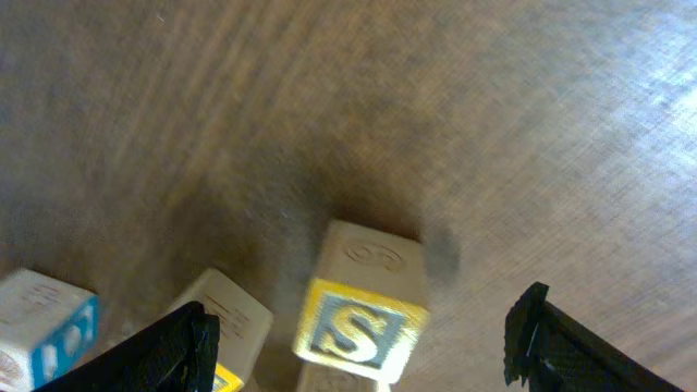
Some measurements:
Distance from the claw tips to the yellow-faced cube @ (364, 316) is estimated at 0.006 m.
